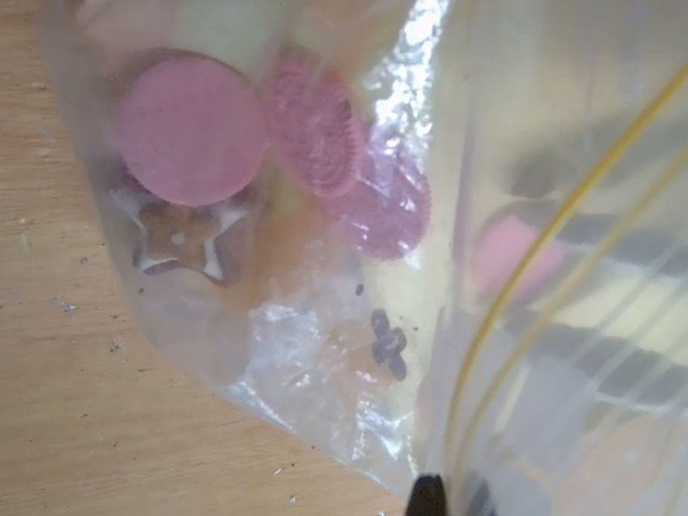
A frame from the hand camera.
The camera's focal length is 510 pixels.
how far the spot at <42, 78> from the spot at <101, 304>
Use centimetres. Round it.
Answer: It comes to 8 cm.
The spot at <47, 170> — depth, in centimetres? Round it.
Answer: About 19 cm from the camera.
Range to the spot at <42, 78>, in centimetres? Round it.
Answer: Looks like 17 cm.
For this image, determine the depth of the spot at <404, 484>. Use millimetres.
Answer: The camera is 270 mm from the spot at <404, 484>.
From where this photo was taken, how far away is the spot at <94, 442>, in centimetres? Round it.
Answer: The spot at <94, 442> sits about 24 cm away.
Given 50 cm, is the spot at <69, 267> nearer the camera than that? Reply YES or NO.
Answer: YES.
